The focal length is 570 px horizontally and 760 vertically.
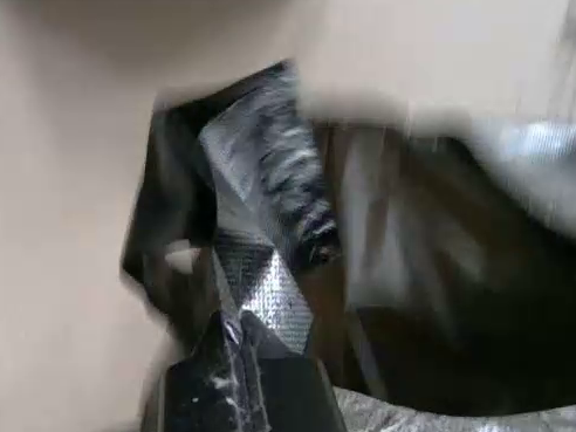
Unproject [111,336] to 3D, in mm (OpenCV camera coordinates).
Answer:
(-160, 82, 501)

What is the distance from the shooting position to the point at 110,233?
461 mm

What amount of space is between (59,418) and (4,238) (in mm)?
161

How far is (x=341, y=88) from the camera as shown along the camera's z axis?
1.735ft

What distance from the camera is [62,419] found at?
50.8 cm

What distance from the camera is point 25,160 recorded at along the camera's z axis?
40.1cm

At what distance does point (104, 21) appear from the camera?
39.8cm

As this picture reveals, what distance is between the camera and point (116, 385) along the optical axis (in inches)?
20.71

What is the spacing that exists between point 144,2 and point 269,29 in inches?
4.16

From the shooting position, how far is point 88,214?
0.444 meters

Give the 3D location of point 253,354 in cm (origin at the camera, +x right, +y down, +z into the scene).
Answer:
(-0.8, 2.5, 13.6)

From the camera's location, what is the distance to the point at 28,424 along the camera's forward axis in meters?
0.489

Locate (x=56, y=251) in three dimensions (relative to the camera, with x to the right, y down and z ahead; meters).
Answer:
(-0.187, 0.020, 0.441)

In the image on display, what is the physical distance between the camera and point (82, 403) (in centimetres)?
51.3

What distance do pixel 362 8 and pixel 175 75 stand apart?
16.7cm
